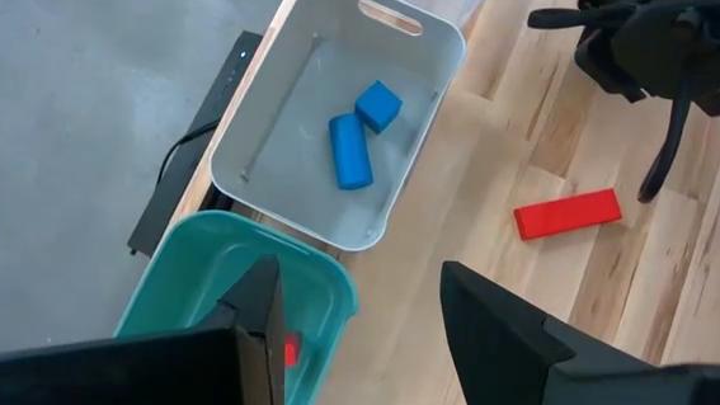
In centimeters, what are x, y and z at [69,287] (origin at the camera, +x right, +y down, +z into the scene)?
(-85.5, 25.0, 118.9)

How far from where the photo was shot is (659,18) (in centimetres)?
24.3

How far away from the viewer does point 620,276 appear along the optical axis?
366 mm

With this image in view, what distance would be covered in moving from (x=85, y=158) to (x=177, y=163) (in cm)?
71.2

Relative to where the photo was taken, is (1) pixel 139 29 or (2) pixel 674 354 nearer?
(2) pixel 674 354

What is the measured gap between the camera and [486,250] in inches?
14.47

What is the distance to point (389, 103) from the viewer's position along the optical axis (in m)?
0.357

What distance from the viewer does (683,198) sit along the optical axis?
14.96 inches

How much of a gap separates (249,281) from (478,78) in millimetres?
368

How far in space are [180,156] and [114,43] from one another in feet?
2.729

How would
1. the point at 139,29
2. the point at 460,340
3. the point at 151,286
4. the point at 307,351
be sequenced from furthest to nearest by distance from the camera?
the point at 139,29 → the point at 307,351 → the point at 151,286 → the point at 460,340

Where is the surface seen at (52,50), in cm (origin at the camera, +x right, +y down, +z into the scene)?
(-97.9, -48.5, 130.2)

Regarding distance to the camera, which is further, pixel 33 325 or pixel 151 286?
pixel 33 325

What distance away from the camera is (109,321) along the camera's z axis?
3.869ft

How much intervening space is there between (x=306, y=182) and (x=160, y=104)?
3.652 ft

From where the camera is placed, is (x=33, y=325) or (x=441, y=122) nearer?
(x=441, y=122)

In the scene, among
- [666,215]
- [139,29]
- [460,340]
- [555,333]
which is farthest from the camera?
[139,29]

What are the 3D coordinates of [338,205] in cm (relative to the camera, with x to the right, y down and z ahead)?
(-2.0, 0.2, 37.0)

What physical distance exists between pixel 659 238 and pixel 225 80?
2.401 feet

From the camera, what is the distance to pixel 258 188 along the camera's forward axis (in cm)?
37.1

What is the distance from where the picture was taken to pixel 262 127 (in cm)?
36.6

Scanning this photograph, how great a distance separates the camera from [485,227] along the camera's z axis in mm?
371

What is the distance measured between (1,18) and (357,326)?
5.413 feet
